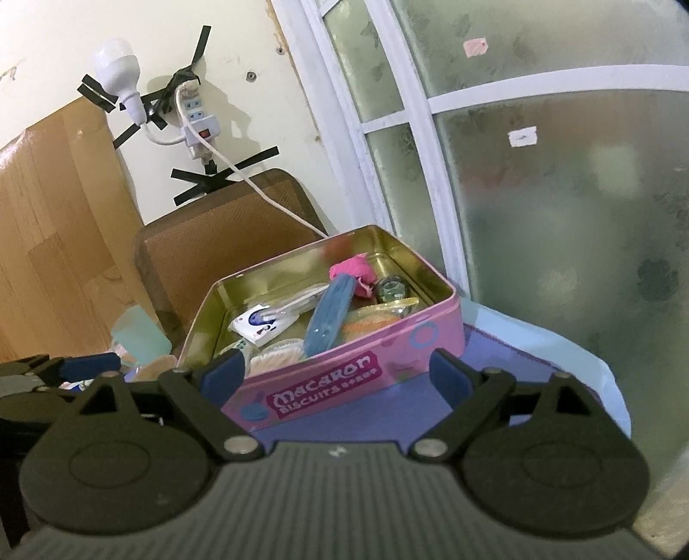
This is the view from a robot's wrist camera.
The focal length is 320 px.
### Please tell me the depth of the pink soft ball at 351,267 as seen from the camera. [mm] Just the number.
362

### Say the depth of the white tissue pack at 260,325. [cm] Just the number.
37.2

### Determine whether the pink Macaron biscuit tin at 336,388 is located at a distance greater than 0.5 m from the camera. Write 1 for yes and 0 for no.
0

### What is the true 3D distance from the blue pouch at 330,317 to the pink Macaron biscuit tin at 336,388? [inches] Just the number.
3.1

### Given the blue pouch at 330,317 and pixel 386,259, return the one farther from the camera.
pixel 386,259

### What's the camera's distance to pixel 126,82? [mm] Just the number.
322

